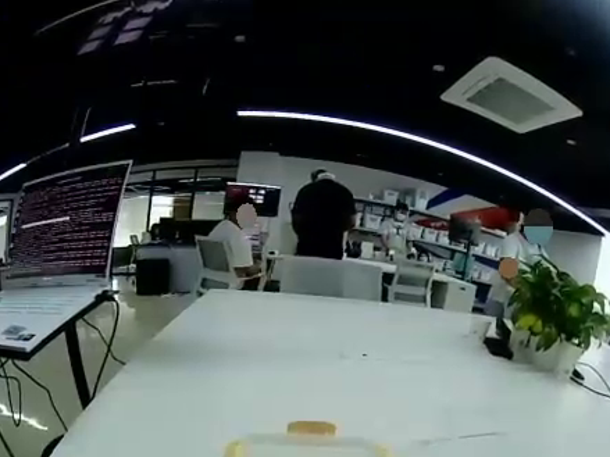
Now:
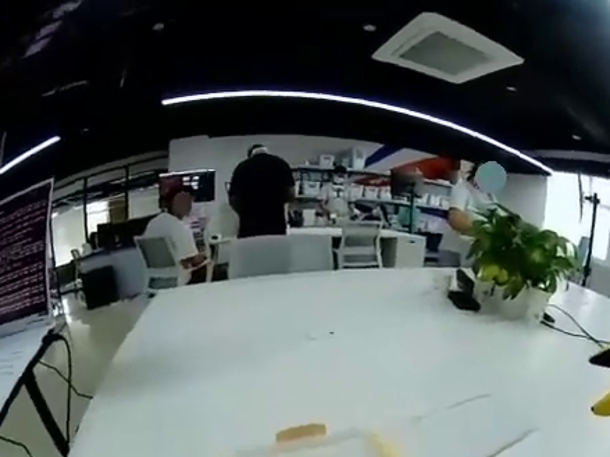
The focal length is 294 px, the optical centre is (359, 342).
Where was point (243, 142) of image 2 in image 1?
[312, 166]
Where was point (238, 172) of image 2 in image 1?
[302, 194]
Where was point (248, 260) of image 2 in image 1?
[299, 278]
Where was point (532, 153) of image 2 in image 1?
[587, 210]
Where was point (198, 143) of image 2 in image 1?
[268, 159]
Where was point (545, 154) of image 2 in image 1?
[599, 213]
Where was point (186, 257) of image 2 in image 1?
[241, 266]
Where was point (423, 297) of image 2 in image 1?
[459, 339]
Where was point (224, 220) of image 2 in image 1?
[283, 238]
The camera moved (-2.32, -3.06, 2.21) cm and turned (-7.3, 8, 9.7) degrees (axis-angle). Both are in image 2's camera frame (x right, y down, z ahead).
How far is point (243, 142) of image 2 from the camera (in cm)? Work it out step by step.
In image 1: (312, 166)
Lens distortion: too large to triangulate
Estimated depth: about 429.9 cm
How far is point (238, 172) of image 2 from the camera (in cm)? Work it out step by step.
In image 1: (302, 194)
Lens distortion: too large to triangulate
Estimated depth: about 201.3 cm
